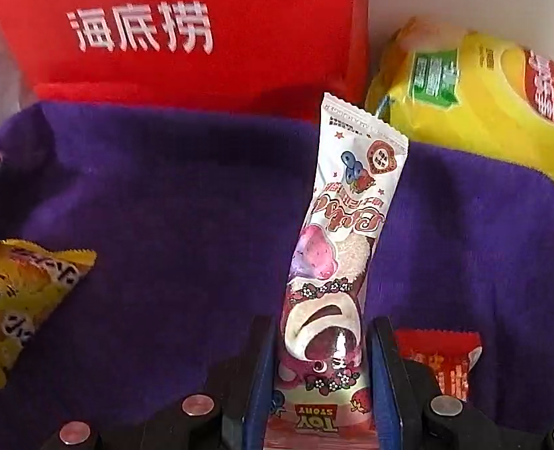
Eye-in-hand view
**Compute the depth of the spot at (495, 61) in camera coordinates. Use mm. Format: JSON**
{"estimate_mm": 206}

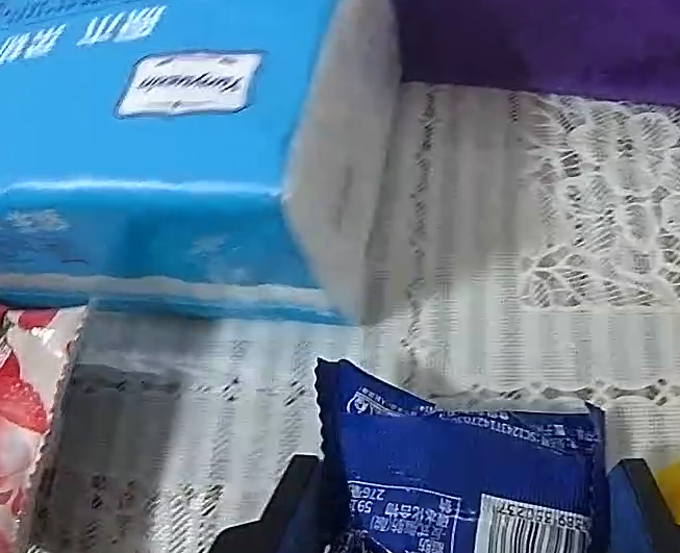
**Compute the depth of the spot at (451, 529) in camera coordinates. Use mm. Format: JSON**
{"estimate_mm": 102}

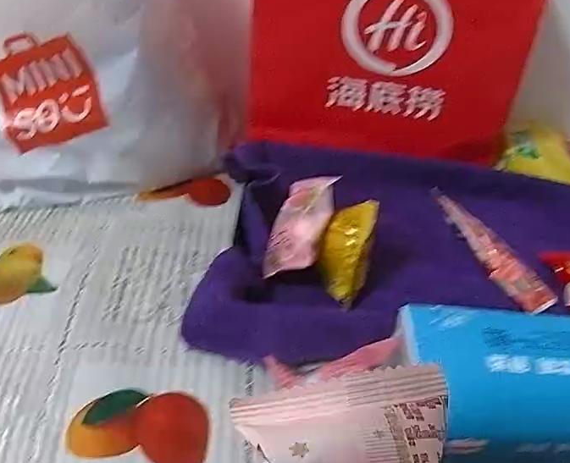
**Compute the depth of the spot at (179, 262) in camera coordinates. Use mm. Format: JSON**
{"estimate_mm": 380}

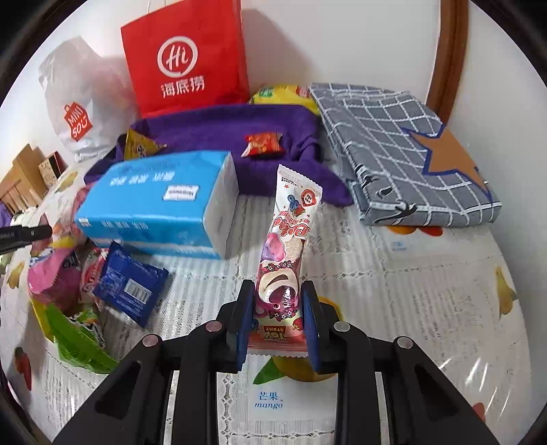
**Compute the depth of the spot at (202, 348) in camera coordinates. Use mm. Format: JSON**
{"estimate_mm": 64}

